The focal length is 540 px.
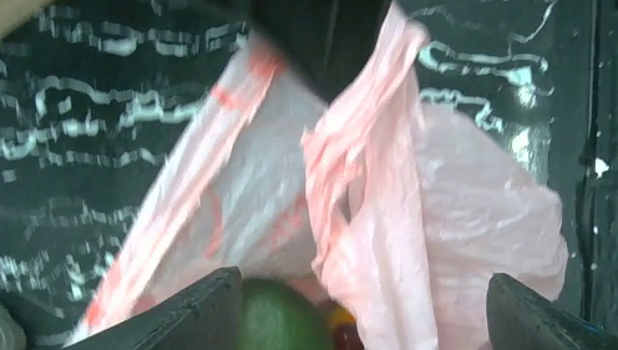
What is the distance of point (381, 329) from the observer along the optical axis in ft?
0.75

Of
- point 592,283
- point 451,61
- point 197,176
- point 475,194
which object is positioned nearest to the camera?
point 197,176

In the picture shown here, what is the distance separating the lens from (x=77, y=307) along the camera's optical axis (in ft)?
1.35

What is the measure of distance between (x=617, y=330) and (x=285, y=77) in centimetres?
29.2

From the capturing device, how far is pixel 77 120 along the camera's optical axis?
0.45 m

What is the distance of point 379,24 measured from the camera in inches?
9.22

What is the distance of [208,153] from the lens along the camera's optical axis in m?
0.23

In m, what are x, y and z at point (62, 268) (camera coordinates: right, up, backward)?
(-0.183, -0.071, -0.421)

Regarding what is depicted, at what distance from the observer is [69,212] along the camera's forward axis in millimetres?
431

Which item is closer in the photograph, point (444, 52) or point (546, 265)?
point (546, 265)

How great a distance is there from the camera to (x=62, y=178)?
43.8cm

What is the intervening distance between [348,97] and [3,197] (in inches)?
13.05

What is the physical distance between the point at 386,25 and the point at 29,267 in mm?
339

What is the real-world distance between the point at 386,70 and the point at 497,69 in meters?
0.21

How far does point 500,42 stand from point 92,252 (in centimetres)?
34.7

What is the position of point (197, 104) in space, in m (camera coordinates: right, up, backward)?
(-0.084, 0.054, -0.435)

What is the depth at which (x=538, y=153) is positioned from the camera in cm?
38.5

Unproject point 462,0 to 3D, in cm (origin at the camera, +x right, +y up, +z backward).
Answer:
(12.1, 13.5, -42.0)

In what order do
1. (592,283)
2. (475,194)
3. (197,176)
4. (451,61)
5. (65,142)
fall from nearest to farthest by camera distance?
(197,176)
(475,194)
(592,283)
(451,61)
(65,142)

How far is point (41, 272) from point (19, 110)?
0.432 feet

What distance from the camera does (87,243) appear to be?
422 millimetres

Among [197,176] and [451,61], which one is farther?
[451,61]
